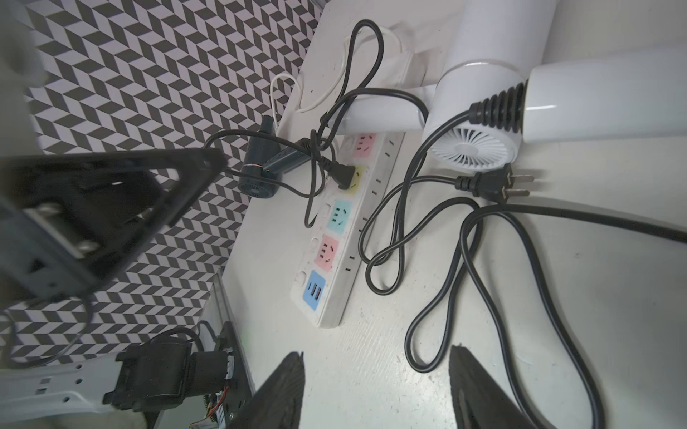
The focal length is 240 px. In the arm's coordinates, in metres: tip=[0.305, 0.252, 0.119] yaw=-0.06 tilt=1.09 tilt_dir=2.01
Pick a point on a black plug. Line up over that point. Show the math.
Black plug: pixel (490, 185)
Going straight down, the gripper lands at: (467, 352)
Offset right in the image ≈ 0.041 m
Offset up in the image ≈ 0.101 m
Image right, in the arm's axes = (cos(yaw), sin(yaw)) = (cos(-0.06), sin(-0.06)) = (0.998, -0.060)
Image up, in the arm's axes = (-sin(yaw), cos(yaw)) = (0.060, 0.998)
Move = offset right × image right + offset up × image up = 0.041 × (0.998, -0.060) + 0.101 × (0.060, 0.998) = (0.047, 0.098) m
Goal = tip + move = (0.305, 0.252) + (0.047, 0.098) = (0.352, 0.350) m
Length of the move = √(0.047² + 0.098²) = 0.109 m
Already lined up (within 0.02 m)? 0.109 ≥ 0.02, so no
